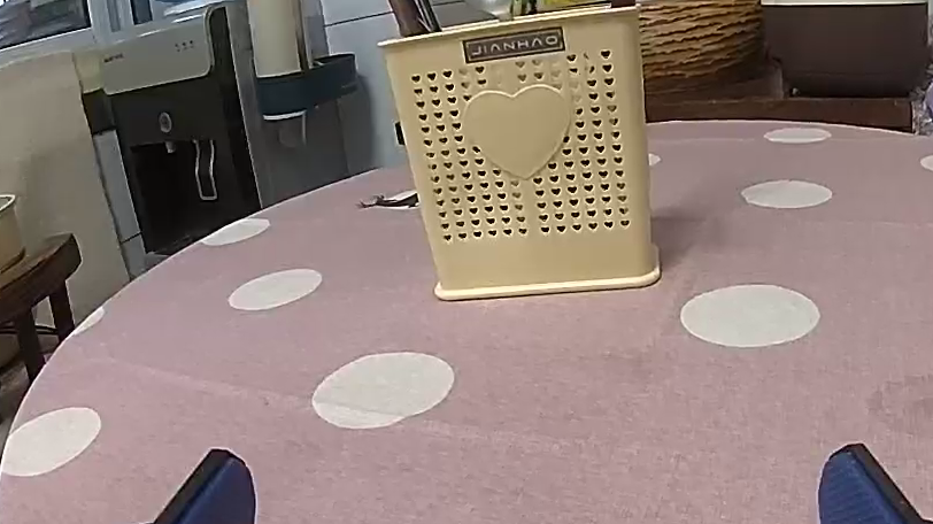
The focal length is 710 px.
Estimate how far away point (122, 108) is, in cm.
107.7
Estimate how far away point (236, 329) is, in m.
0.422
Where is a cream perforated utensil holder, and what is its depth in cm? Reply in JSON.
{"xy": [524, 135], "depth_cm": 37.5}
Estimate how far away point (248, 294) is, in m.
0.480
